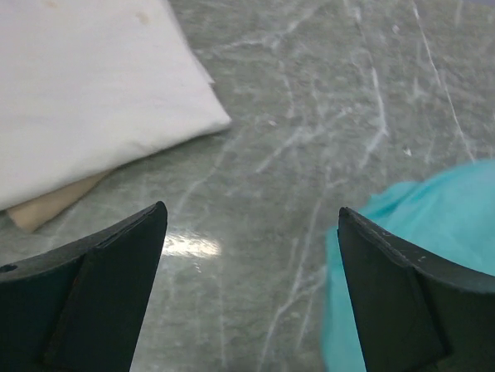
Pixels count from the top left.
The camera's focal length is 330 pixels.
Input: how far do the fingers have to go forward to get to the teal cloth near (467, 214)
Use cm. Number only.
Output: 10.2
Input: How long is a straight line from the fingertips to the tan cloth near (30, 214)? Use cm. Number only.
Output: 25.5
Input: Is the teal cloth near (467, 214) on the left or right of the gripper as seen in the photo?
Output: right
